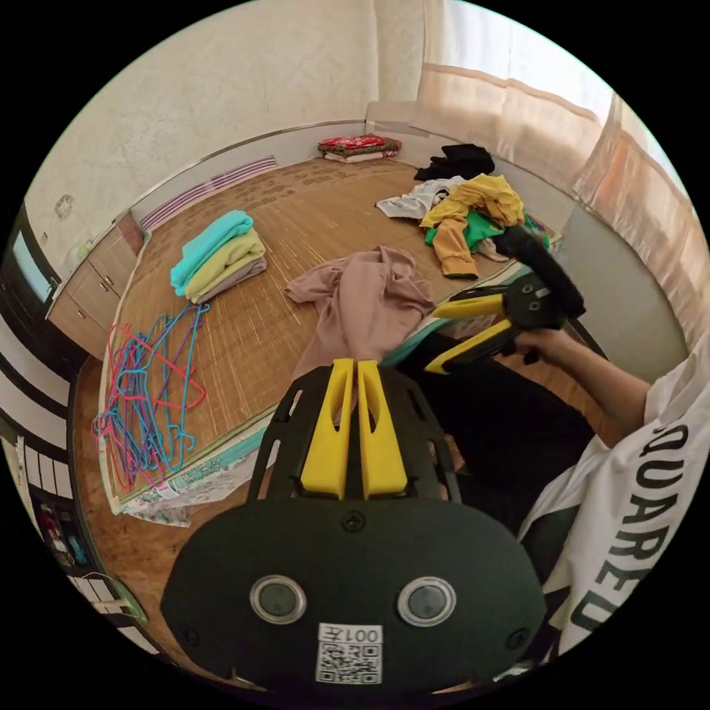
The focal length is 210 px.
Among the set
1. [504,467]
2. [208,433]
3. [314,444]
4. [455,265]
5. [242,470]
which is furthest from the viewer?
[455,265]

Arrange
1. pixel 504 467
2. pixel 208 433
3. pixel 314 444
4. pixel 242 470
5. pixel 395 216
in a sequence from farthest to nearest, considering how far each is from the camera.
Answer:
1. pixel 395 216
2. pixel 242 470
3. pixel 208 433
4. pixel 504 467
5. pixel 314 444

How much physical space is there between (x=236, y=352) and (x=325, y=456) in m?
0.413

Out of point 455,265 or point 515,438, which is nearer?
point 515,438

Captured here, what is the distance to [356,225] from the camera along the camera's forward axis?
626mm

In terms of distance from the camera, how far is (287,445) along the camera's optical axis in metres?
0.072

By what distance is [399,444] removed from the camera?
74 millimetres

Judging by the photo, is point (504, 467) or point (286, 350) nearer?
point (504, 467)

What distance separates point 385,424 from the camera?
81 mm

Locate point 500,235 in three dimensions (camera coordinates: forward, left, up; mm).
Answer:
(525, -472, 416)

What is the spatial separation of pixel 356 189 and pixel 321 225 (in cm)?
42.9

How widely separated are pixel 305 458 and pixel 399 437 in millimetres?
36

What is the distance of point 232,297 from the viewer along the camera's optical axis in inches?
18.91

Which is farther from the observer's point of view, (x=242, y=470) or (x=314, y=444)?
(x=242, y=470)

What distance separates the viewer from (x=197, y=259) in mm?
399

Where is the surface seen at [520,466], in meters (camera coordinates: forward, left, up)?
(0.206, -0.216, -0.142)

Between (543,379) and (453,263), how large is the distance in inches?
39.34

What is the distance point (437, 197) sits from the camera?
0.610 m

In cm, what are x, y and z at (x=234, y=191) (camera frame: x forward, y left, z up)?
(104.7, 90.3, 121.8)

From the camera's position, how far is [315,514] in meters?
0.048

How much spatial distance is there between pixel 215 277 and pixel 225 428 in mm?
388

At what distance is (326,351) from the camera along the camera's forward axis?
0.370 metres

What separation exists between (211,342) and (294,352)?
0.224 meters
